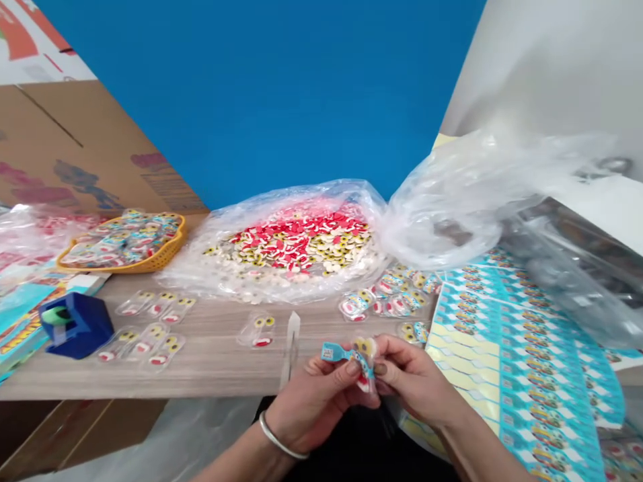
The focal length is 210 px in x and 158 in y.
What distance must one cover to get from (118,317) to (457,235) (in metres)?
0.850

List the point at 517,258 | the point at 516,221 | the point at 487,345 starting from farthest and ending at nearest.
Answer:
the point at 517,258 → the point at 516,221 → the point at 487,345

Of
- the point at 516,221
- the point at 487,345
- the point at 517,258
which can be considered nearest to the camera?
the point at 487,345

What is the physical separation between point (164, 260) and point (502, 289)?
31.14 inches

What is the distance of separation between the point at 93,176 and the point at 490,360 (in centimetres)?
107.9

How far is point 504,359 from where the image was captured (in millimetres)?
334

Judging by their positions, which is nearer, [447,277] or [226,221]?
[447,277]

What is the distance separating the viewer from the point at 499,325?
1.233ft

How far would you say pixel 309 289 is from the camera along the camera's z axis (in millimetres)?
458

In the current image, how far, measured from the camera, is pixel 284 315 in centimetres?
44.2

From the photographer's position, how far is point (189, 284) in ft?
1.632

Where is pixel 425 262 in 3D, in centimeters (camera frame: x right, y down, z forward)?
(22.4, 6.2, 43.7)

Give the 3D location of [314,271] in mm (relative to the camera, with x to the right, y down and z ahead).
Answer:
(-16, 100, 518)

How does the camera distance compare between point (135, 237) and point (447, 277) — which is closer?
point (447, 277)

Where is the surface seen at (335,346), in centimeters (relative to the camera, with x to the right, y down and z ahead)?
(1.8, 17.0, 25.6)

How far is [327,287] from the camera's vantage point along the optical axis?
457 millimetres

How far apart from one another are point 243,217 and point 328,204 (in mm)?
238

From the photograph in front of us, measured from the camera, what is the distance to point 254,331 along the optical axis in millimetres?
420

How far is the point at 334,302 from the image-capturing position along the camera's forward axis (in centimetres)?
44.9

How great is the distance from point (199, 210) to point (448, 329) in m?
0.858

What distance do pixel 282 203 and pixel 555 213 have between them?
622mm

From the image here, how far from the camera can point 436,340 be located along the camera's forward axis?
365mm

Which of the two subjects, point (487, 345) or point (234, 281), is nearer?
point (487, 345)
